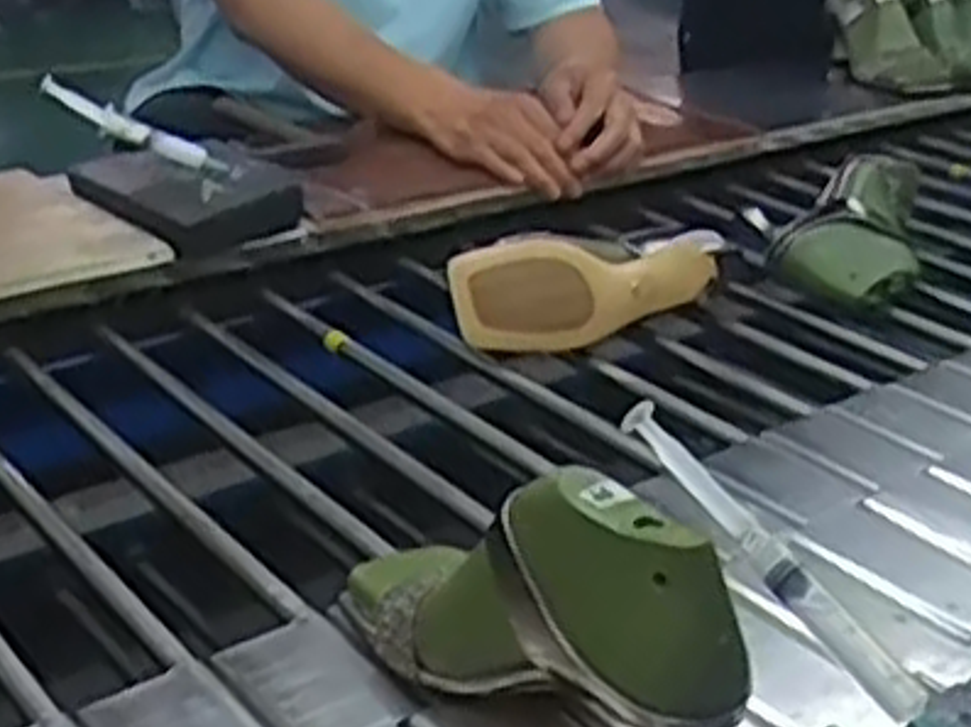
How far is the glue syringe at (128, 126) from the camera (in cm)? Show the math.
Edges: (39, 86), (234, 178)
Real span ~ 17.2 cm
Apparent span = sqrt((234 - 39)**2 + (178 - 86)**2) = 216 px
Focal length ~ 1430 px
Distance from the camera = focal length * real span / apparent span = 1430 * 17.2 / 216 = 113.9 cm
